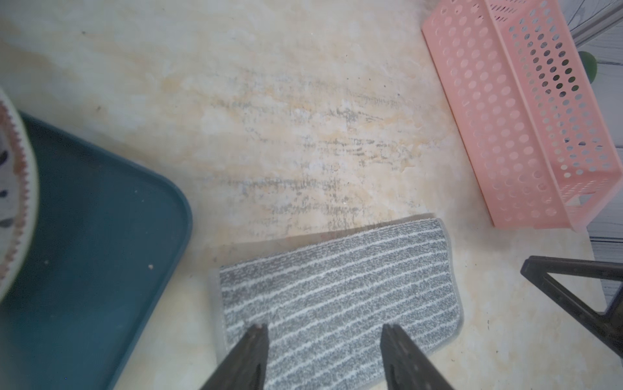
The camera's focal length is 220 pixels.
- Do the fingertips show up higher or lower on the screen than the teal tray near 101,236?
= lower
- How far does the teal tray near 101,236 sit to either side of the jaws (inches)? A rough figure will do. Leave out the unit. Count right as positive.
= -5
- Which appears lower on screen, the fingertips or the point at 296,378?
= the point at 296,378
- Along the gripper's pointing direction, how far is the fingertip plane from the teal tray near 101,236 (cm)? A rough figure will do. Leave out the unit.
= 5
